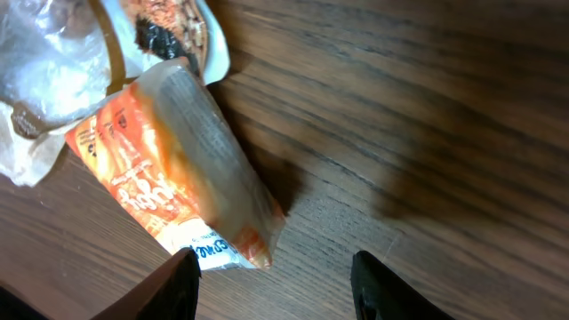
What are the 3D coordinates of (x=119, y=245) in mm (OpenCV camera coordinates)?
(-108, 58, 191)

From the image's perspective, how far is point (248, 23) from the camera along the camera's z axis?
9.4cm

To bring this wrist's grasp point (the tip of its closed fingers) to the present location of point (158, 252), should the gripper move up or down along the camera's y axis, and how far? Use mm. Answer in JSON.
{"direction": "down", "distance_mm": 23}

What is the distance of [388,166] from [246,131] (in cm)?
5.4

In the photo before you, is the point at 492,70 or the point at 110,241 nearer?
the point at 492,70

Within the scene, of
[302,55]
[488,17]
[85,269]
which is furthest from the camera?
[85,269]

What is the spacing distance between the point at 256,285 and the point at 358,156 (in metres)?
0.09

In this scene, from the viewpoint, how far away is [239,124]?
112 millimetres

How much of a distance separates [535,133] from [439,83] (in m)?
0.03

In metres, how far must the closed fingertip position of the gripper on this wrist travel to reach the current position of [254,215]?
0.02

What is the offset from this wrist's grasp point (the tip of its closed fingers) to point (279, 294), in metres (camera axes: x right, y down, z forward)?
(-0.001, 0.035, 0.053)

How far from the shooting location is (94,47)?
106 millimetres

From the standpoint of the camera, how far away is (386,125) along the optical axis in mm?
91

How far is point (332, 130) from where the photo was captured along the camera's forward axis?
9.9 centimetres

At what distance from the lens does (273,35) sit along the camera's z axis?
0.304 ft

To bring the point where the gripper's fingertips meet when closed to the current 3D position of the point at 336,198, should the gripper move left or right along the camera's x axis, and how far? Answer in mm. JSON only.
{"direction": "right", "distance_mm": 21}

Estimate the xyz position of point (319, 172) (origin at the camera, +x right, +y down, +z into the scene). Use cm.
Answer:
(1.4, 0.5, 10.8)

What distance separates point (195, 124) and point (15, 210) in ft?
0.79

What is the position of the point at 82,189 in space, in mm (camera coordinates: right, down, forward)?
(-125, 19, 179)

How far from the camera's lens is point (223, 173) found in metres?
0.09

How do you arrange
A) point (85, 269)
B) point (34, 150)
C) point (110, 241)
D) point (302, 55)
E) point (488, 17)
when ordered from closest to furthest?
point (488, 17), point (302, 55), point (34, 150), point (110, 241), point (85, 269)

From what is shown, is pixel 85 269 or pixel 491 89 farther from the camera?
pixel 85 269

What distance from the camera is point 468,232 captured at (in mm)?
96

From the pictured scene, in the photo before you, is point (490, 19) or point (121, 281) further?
point (121, 281)

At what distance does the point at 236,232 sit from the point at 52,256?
24.2cm

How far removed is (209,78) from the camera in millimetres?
103

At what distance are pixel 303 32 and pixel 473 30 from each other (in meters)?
0.04
